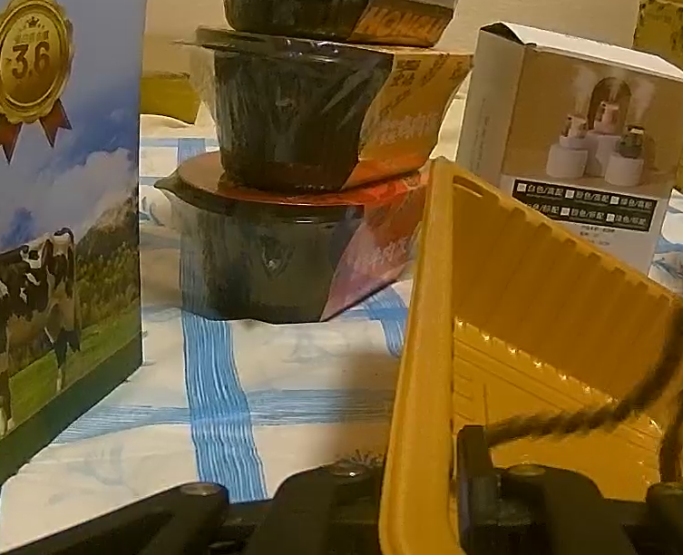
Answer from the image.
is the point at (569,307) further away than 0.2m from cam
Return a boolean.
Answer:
True
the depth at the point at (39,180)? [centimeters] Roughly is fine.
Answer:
Approx. 24cm
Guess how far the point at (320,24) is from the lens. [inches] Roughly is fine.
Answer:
Approx. 13in
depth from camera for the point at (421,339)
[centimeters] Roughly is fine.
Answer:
Approx. 16cm
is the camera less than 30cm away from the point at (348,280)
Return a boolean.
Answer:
False
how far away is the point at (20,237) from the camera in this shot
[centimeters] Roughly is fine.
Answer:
Approx. 24cm
